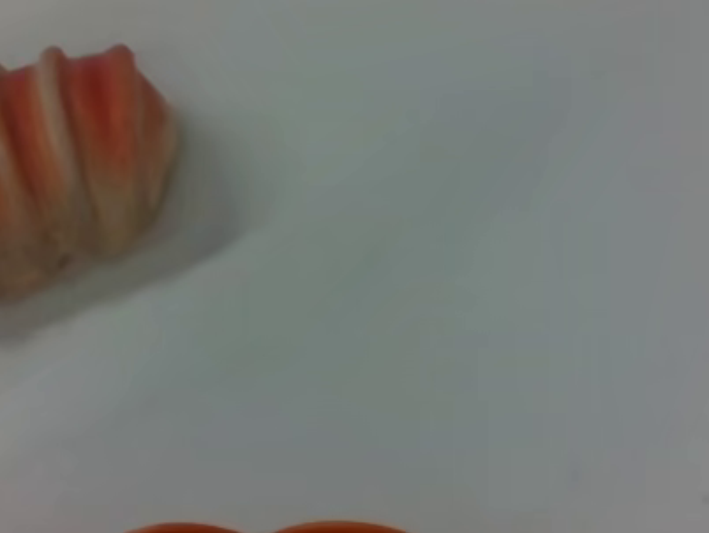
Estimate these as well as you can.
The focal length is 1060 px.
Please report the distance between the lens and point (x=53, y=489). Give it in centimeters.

about 26.1 cm

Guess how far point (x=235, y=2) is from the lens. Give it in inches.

about 13.4 in

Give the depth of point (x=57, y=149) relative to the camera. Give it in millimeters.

about 271 mm

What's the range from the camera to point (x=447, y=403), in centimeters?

about 25.8 cm

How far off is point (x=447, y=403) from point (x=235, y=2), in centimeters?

about 15.5 cm

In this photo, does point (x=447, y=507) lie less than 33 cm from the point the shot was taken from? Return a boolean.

true

